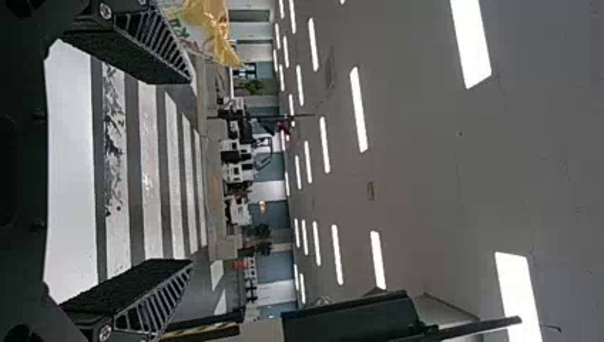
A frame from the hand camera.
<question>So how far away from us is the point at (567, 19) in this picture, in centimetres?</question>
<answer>153 cm</answer>
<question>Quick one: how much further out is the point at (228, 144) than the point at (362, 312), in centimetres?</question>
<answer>751 cm</answer>
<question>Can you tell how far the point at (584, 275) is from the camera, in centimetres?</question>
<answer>155 cm</answer>
